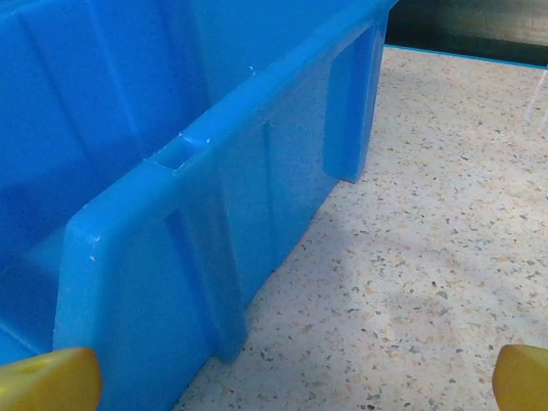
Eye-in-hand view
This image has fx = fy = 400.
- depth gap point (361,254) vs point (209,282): 9 centimetres
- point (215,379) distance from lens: 17 centimetres
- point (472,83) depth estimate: 34 centimetres
